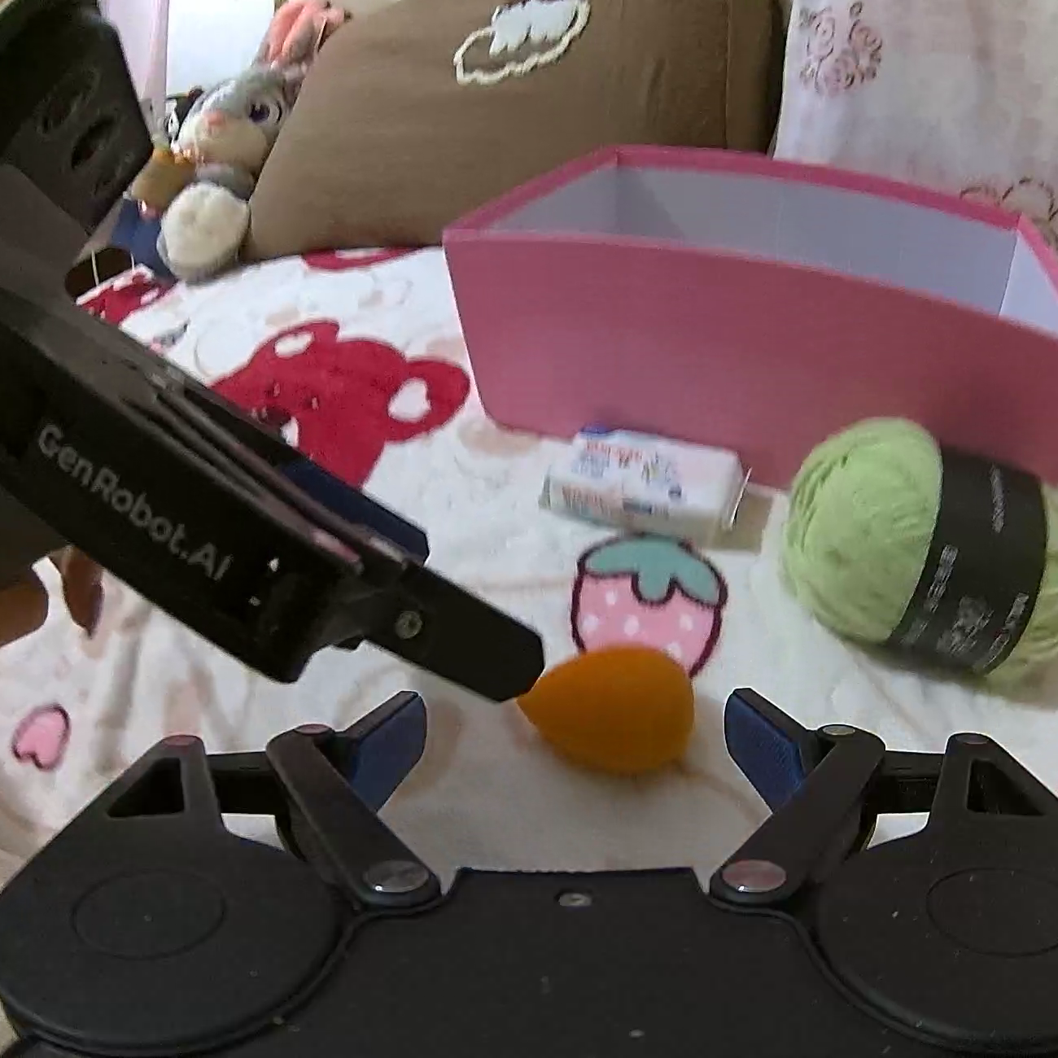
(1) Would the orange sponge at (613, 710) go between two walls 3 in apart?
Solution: yes
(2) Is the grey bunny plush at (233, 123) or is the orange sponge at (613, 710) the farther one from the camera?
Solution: The grey bunny plush is further.
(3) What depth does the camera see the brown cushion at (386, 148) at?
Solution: Estimated at 18.4 in.
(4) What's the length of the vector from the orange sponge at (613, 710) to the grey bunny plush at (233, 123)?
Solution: 34.0 in or so.
